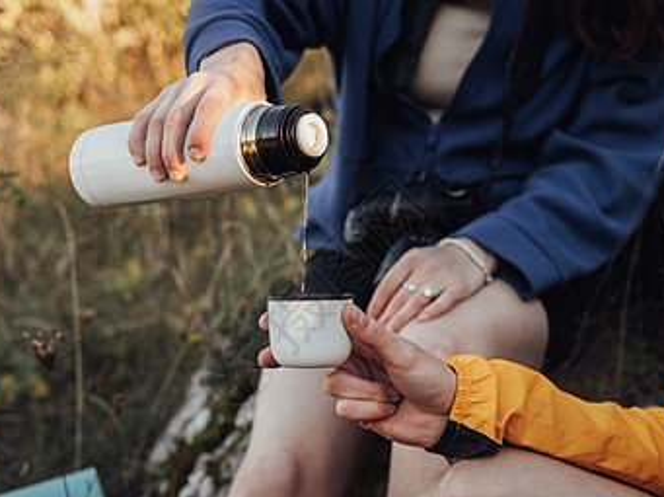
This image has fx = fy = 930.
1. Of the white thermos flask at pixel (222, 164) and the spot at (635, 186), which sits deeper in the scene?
the spot at (635, 186)
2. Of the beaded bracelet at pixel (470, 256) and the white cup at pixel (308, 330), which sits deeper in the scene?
the beaded bracelet
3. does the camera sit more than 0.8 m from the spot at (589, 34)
yes
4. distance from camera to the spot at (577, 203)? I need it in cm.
around 99.3 cm
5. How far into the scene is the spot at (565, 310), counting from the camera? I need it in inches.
around 39.7 in
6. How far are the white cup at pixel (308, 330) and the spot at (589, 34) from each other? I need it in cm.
around 54.1 cm
